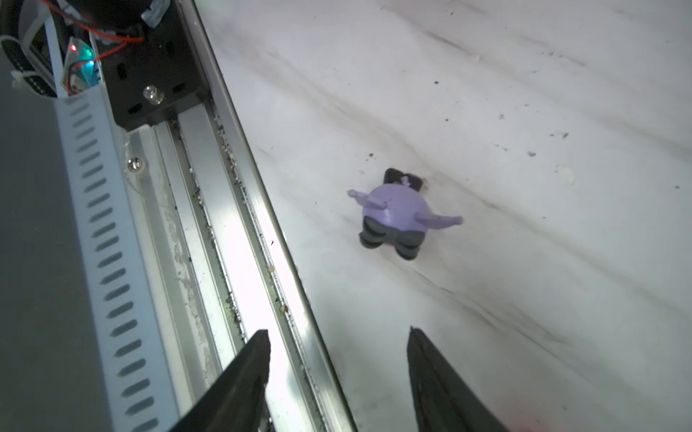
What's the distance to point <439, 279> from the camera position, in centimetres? 14.5 centimetres, roughly.
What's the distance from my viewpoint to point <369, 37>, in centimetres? Maybe 18.5 centimetres.
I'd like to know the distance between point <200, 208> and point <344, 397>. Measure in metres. Roughly 0.144 metres in a straight line.
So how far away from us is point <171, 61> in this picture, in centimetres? Close to 18.4 centimetres.
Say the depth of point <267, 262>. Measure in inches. That's 6.2 inches.
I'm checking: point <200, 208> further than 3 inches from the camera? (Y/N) Y
